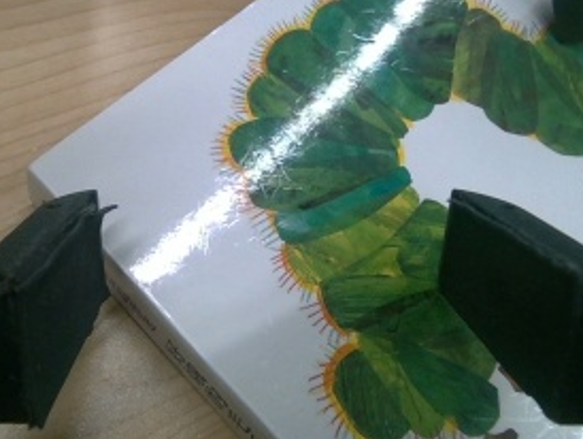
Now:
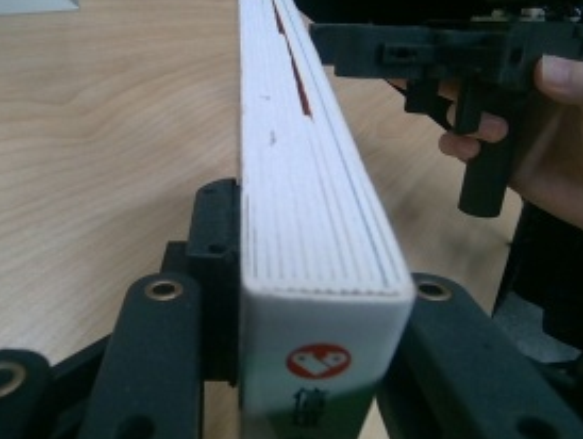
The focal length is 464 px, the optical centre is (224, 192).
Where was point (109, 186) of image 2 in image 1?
hidden
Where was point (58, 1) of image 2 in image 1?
out of view
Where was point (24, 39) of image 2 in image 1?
out of view
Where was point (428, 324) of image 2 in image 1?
on the gripper
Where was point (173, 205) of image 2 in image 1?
hidden
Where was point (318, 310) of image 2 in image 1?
moved
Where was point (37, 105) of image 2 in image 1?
out of view
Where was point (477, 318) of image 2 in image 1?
on the gripper
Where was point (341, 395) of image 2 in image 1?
on the gripper
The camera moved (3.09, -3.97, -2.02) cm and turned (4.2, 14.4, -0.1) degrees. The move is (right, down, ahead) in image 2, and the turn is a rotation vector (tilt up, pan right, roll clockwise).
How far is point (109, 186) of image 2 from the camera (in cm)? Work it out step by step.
Same point in image 1: hidden, so can't triangulate
Estimated depth ≈ 22.3 cm
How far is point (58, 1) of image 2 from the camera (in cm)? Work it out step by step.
Same point in image 1: out of view, so can't triangulate
Estimated depth ≈ 30.7 cm
